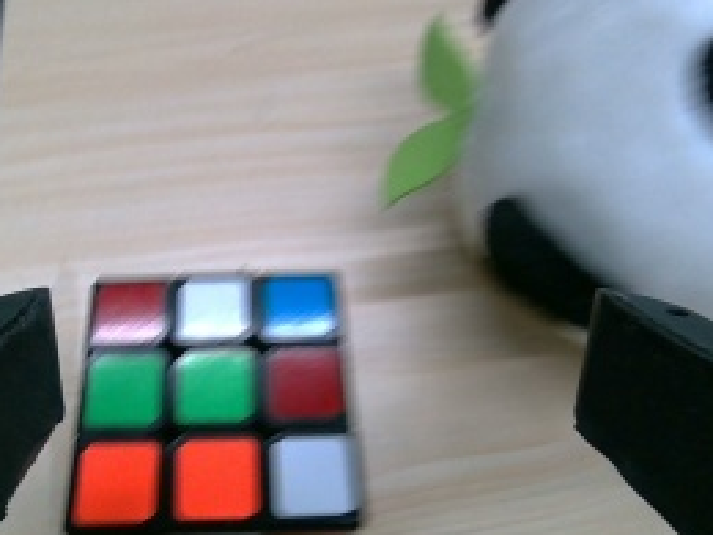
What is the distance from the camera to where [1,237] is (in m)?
0.195

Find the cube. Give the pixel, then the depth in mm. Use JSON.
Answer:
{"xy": [218, 404], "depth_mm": 116}

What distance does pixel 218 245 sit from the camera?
20.5 centimetres

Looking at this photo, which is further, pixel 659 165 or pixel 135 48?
pixel 135 48

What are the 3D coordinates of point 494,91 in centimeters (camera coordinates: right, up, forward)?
(3.5, 4.6, 16.4)

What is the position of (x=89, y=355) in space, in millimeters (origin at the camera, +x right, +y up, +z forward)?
(-56, -18, 118)

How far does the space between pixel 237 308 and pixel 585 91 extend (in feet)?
0.309

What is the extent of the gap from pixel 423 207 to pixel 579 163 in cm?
8.3

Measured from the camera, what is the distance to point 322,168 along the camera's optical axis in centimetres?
23.1

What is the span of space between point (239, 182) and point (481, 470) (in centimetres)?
12.9

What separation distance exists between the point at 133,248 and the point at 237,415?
0.107 metres

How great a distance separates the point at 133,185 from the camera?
0.215 m

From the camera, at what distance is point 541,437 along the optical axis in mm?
182

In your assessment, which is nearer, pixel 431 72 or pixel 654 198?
pixel 654 198

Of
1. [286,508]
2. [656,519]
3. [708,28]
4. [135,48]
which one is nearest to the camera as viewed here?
[286,508]

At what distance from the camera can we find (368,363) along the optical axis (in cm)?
18.7

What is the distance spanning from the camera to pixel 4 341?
74 millimetres

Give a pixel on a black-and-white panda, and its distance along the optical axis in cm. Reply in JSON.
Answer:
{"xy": [678, 149], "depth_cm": 13.8}

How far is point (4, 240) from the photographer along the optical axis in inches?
7.67
